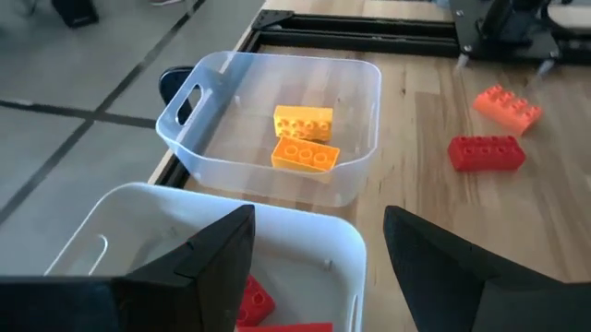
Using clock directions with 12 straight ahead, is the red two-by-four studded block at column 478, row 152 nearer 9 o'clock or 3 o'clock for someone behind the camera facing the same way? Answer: 3 o'clock
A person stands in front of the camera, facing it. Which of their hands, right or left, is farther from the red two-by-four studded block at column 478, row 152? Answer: right
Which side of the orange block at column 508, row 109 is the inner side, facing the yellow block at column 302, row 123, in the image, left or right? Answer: left
